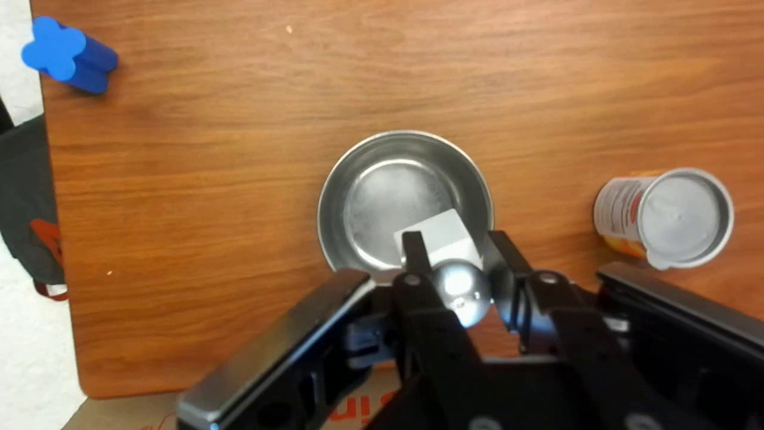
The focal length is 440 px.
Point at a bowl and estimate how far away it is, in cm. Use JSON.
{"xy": [387, 194], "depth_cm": 33.3}
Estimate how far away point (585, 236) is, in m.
0.35
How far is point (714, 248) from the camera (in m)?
0.30
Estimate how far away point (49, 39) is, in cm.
28.5
